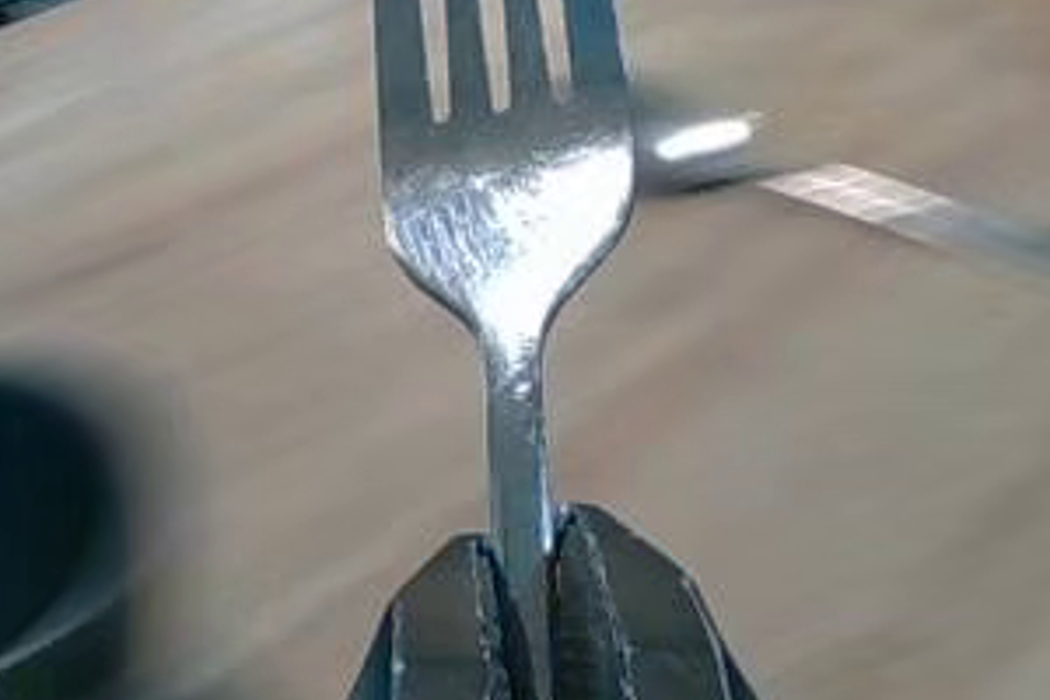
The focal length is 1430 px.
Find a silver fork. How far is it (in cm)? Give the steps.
Position in the image: (505, 197)
Endpoints: (383, 199), (631, 185)
Apparent size = √((631 − 383)² + (199 − 185)²) = 248 px
True size ≈ 2.3 cm
Distance = focal length × true size ÷ apparent size = 1430 × 2.3 ÷ 248 = 13.3 cm
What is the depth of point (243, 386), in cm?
35.5
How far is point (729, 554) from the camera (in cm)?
28.2
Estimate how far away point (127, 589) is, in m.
0.212
